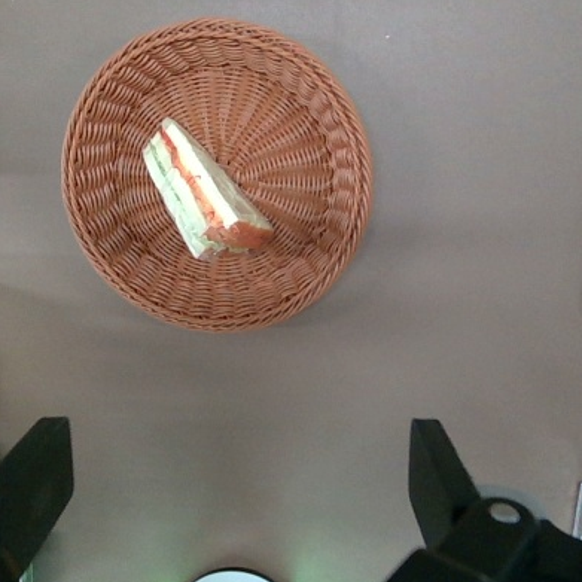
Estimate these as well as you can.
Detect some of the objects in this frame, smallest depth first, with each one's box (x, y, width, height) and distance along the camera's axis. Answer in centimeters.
- wrapped sandwich: [143, 119, 129, 140], 48.0 cm
- brown wicker basket: [63, 19, 309, 313], 56.2 cm

